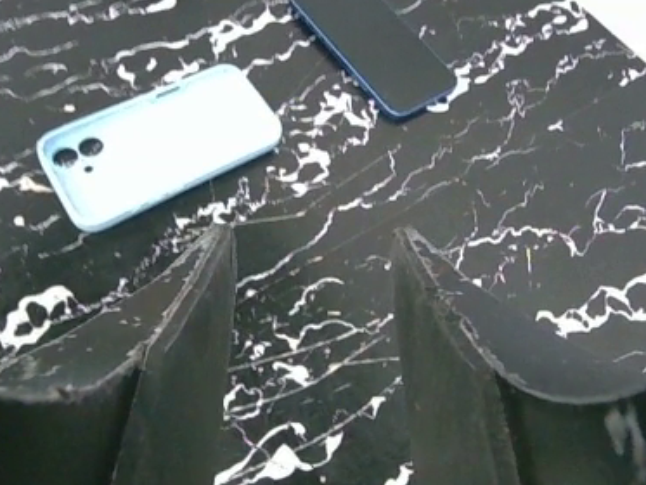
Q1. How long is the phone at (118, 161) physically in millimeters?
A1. 152 mm

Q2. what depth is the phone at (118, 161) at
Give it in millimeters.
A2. 443 mm

